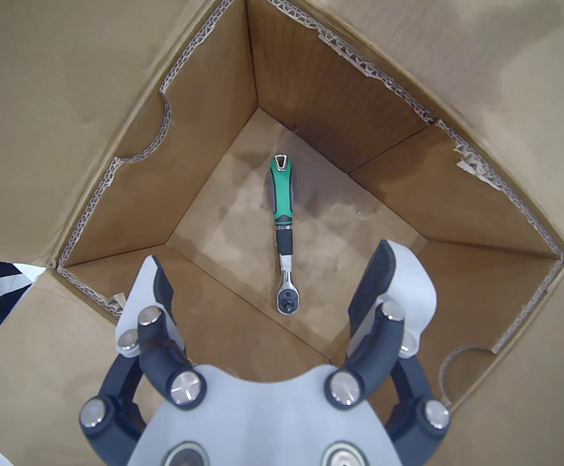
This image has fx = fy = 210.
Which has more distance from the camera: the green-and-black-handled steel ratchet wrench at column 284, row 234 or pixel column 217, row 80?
The green-and-black-handled steel ratchet wrench at column 284, row 234
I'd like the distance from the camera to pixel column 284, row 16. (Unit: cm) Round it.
13 cm
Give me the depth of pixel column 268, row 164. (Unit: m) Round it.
0.28 m
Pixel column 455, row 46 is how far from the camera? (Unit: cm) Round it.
11 cm
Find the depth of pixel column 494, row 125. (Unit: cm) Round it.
12 cm
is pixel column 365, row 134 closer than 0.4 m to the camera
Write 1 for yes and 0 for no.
1
